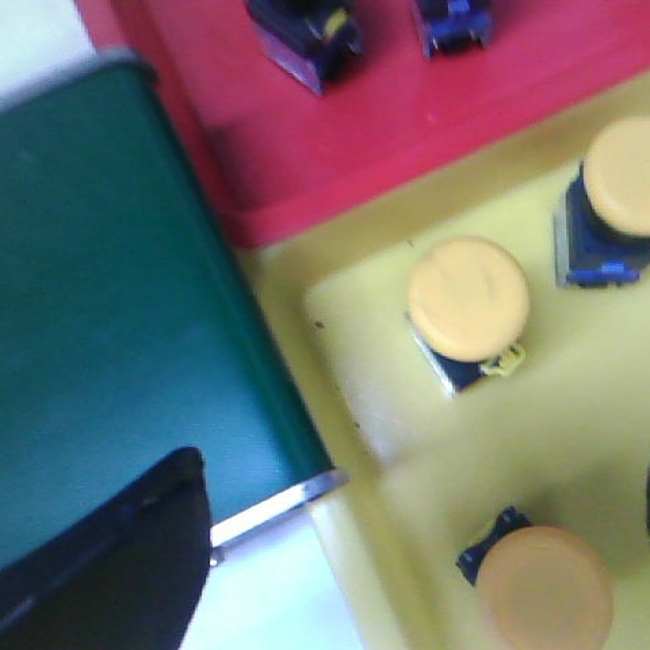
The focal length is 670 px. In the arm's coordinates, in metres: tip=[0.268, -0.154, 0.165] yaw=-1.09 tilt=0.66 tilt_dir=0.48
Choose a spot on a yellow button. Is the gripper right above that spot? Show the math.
Yellow button: at (467, 287)
Spot straight below the gripper: (441, 505)
Error right in the image ≈ 0.011 m
Error up in the image ≈ 0.062 m
Image right, in the arm's axes = (cos(yaw), sin(yaw)) = (cos(-1.09), sin(-1.09)) = (0.462, -0.887)
Image up, in the arm's axes = (-sin(yaw), cos(yaw)) = (0.887, 0.462)
Move = error right · image right + error up · image up = 0.011 · (0.462, -0.887) + 0.062 · (0.887, 0.462) = (0.060, 0.019) m
New position = tip + move = (0.268, -0.154) + (0.060, 0.019) = (0.328, -0.135) m
Length of the move = √(0.060² + 0.019²) = 0.063 m
Lined up (within 0.02 m)? 0.063 ≥ 0.02, so no
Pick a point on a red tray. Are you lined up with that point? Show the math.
Red tray: at (286, 156)
Spot straight below the gripper: (441, 505)
Error right in the image ≈ -0.063 m
Error up in the image ≈ 0.148 m
Image right, in the arm's axes = (cos(yaw), sin(yaw)) = (cos(-1.09), sin(-1.09)) = (0.462, -0.887)
Image up, in the arm's axes = (-sin(yaw), cos(yaw)) = (0.887, 0.462)
Move = error right · image right + error up · image up = -0.063 · (0.462, -0.887) + 0.148 · (0.887, 0.462) = (0.102, 0.124) m
New position = tip + move = (0.268, -0.154) + (0.102, 0.124) = (0.370, -0.030) m
Length of the move = √(0.102² + 0.124²) = 0.161 m
Lined up (within 0.02 m)? 0.161 ≥ 0.02, so no
